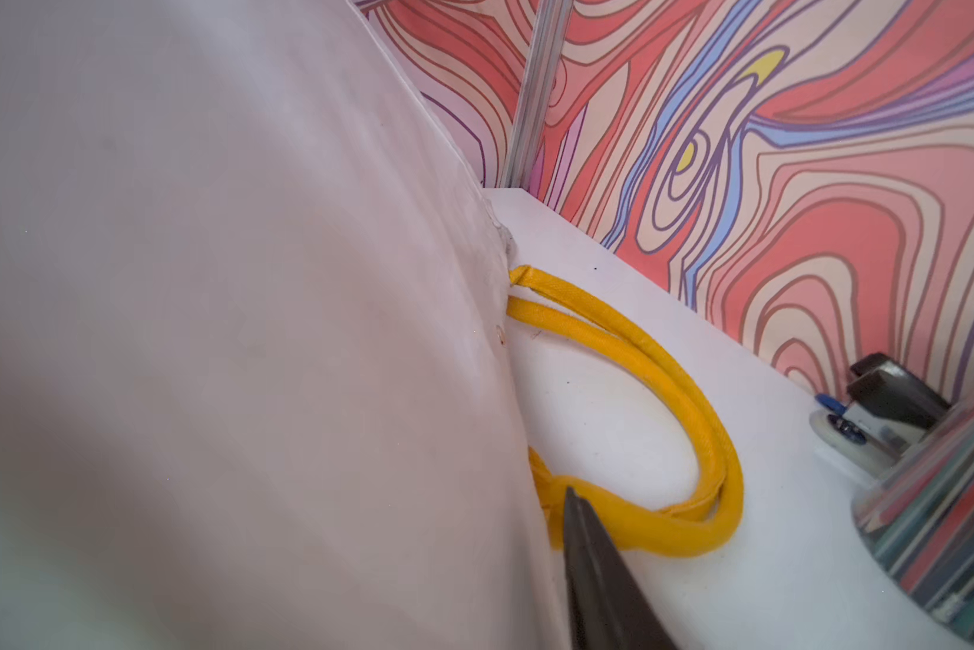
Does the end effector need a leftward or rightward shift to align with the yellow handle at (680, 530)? Right.
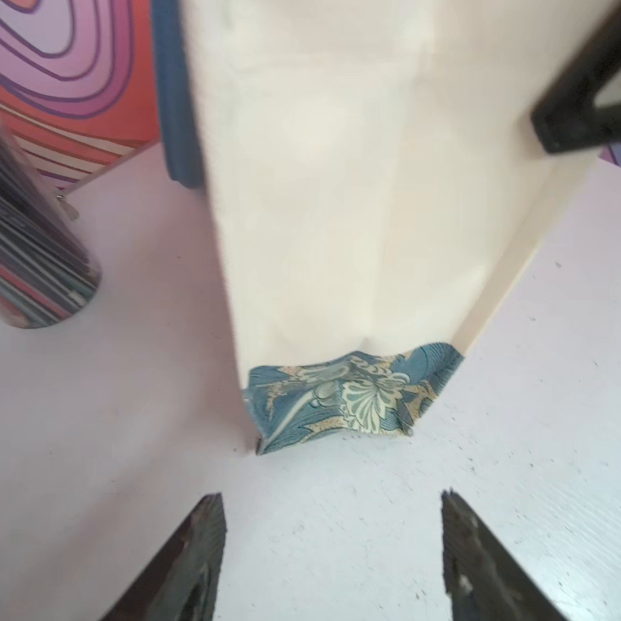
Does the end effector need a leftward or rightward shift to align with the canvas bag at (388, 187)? Right.
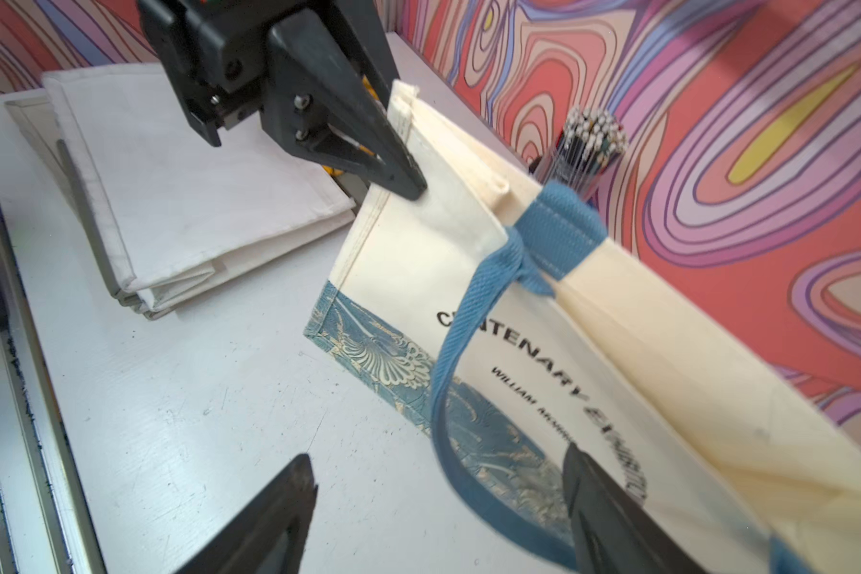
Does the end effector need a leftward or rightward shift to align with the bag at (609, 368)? Right.
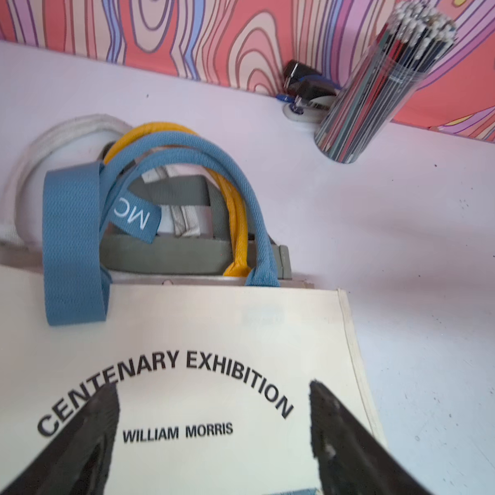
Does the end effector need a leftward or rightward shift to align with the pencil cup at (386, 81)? Right.
